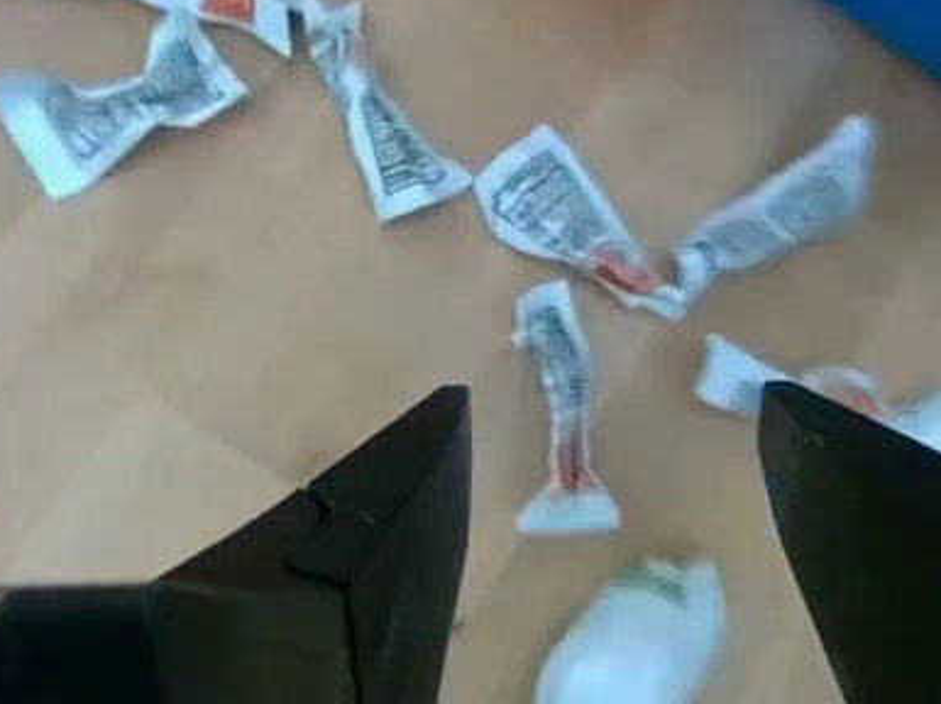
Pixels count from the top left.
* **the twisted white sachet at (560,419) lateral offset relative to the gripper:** 4 mm to the left.
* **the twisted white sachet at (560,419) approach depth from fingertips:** 73 mm.
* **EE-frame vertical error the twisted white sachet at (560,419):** 44 mm down.
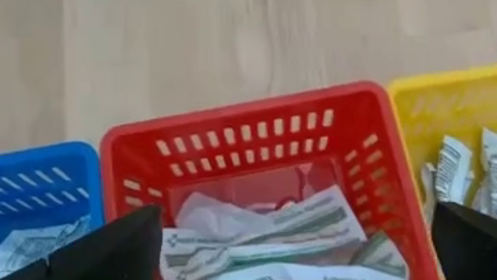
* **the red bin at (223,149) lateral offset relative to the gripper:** 24 mm to the left.
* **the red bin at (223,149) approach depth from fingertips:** 87 mm.
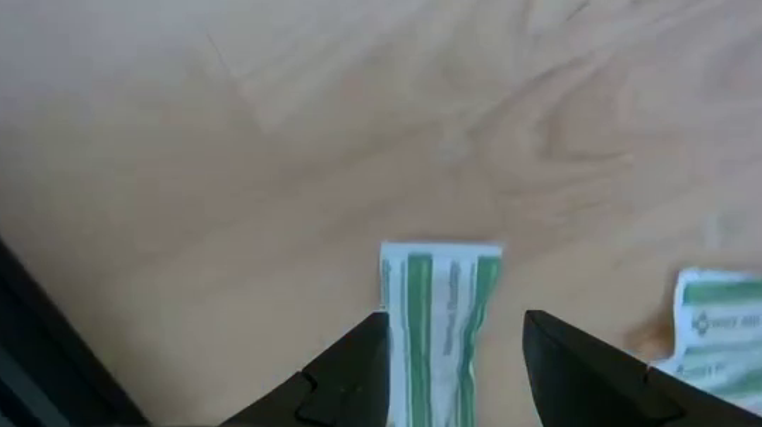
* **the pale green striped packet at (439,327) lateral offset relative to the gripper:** 2 mm to the left.
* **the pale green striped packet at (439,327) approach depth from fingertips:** 25 mm.
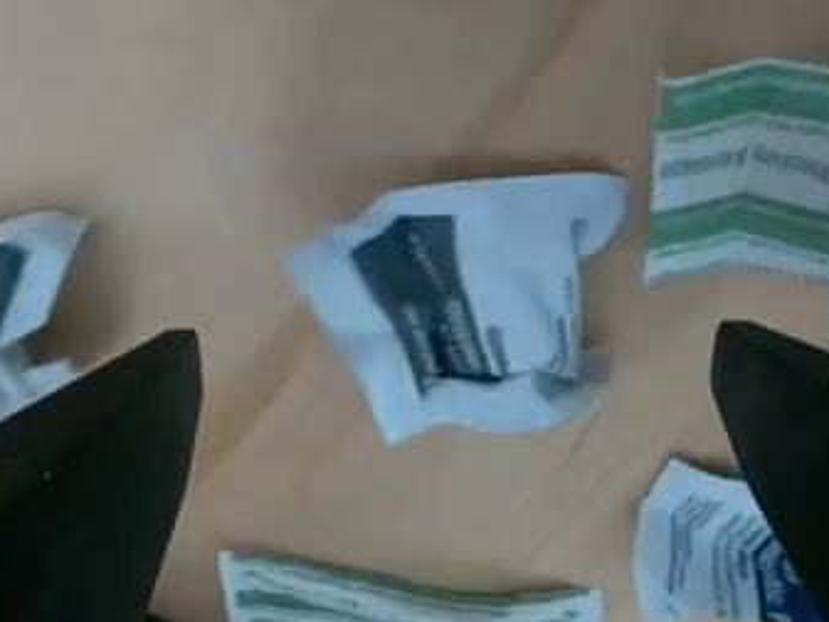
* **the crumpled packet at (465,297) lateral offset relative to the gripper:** 4 mm to the right.
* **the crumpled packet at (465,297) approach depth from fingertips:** 22 mm.
